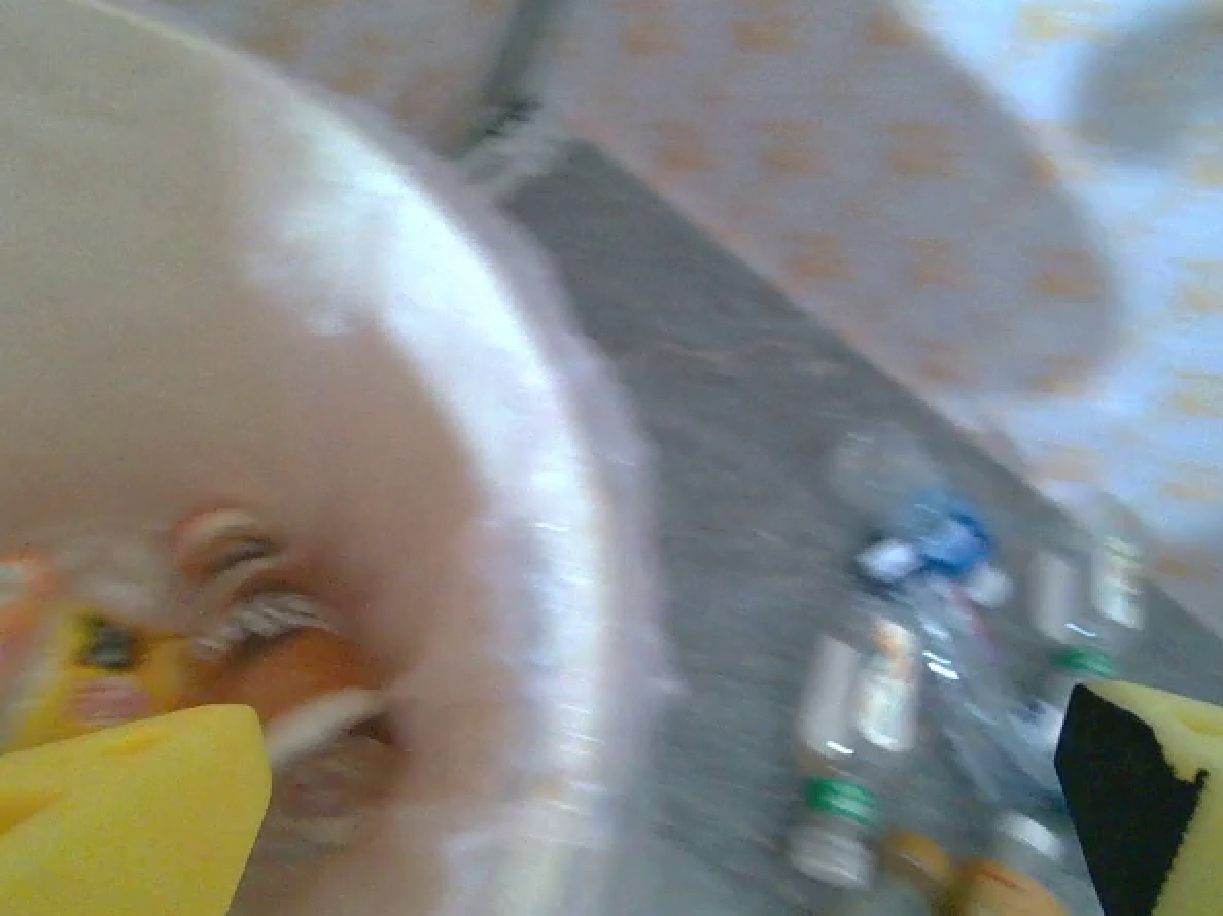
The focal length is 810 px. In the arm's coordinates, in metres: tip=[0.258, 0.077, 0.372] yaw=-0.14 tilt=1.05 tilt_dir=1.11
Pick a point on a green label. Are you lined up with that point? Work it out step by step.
Green label: pixel (839, 797)
Going straight down, the gripper lands at: (297, 837)
Gap right in the image: about 0.278 m
Gap up in the image: about 0.023 m
Image right, in the arm's axes = (cos(yaw), sin(yaw)) = (cos(-0.14), sin(-0.14)) = (0.990, -0.140)
Image up, in the arm's axes = (-sin(yaw), cos(yaw)) = (0.140, 0.990)
Move = gap right * image right + gap up * image up = 0.278 * (0.990, -0.140) + 0.023 * (0.140, 0.990) = (0.278, -0.016) m
New position = tip + move = (0.258, 0.077) + (0.278, -0.016) = (0.536, 0.061) m
Length of the move = sqrt(0.278^2 + (-0.016)^2) = 0.278 m
Lined up (within 0.02 m)? 0.278 >= 0.02, so no
